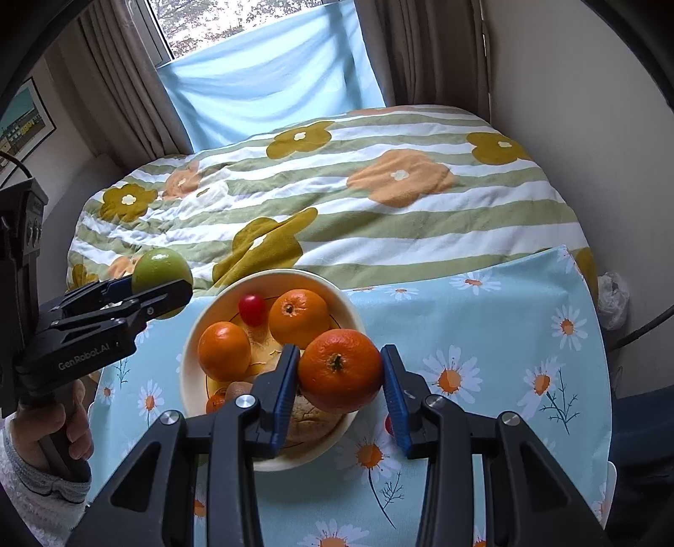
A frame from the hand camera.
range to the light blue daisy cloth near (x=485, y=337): 22.0 cm
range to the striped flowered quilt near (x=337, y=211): 58.9 cm
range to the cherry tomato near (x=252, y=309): 26.4 cm
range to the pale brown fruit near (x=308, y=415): 16.1 cm
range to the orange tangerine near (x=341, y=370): 9.9 cm
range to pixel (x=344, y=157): 75.1 cm
